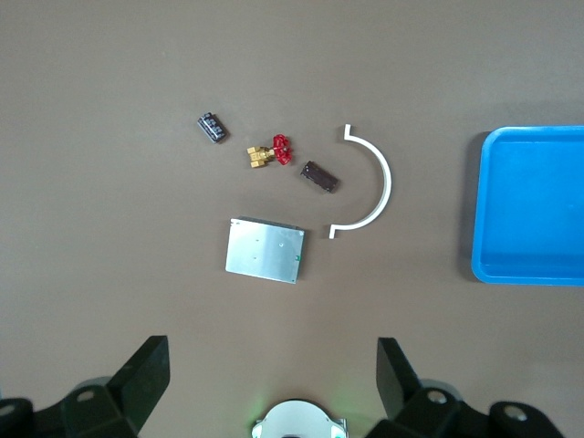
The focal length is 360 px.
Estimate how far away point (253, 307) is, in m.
0.686
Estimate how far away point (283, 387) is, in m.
0.711
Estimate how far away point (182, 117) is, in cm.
63.4
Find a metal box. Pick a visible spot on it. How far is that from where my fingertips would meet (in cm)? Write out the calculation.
Where the fingertips would meet: pixel (272, 356), depth ≈ 16.4 cm
Metal box: pixel (265, 250), depth ≈ 62.5 cm
Forward = object depth − fingertip depth = 62.5 − 16.4 = 46.1 cm
Right of the fingertips ≈ -4.2 cm
Down from the fingertips ≈ -1.4 cm
Distance = √(forward² + right² + down²) = √(46.1² + (-4.2)² + (-1.4)²) = 46.3 cm
